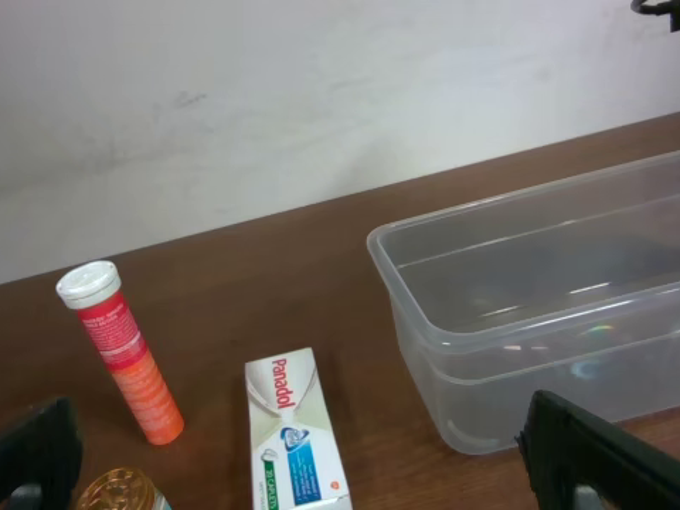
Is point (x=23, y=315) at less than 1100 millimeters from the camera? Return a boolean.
true
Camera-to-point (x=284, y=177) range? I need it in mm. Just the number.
611
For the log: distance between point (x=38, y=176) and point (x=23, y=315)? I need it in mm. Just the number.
172
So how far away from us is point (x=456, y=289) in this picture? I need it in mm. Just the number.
352
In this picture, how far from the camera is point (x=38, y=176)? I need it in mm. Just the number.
539
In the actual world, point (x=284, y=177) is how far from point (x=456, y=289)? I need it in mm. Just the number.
332
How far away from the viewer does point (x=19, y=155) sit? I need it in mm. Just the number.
523
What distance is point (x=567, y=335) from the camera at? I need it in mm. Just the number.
223
